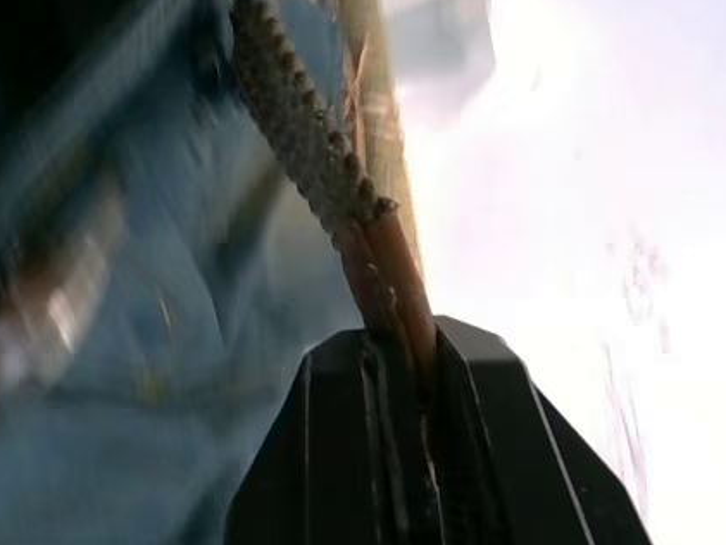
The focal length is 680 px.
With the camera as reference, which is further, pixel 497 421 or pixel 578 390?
pixel 578 390

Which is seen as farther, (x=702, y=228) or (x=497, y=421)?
(x=702, y=228)

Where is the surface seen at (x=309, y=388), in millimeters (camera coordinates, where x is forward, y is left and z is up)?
(73, 6, -13)

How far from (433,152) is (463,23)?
118mm

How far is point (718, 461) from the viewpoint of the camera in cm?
56.7

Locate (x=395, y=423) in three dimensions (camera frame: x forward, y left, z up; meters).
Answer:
(0.072, -0.003, -0.016)

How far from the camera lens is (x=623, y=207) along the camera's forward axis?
614mm

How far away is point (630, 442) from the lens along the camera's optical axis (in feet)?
1.931

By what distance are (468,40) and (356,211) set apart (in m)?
0.595

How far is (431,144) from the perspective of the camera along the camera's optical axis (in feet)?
2.185

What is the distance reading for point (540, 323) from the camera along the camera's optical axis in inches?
24.45

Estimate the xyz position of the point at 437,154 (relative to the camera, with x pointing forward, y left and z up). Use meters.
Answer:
(0.663, -0.071, 0.113)

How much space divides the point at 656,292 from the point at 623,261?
0.128 ft

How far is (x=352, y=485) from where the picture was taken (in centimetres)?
6.2

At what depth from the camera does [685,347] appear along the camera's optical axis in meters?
0.586

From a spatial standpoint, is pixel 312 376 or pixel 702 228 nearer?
pixel 312 376

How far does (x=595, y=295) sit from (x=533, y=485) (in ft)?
1.908

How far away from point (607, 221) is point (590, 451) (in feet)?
1.924

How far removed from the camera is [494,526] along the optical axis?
6.0 cm

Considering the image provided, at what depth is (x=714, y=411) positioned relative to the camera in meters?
0.573
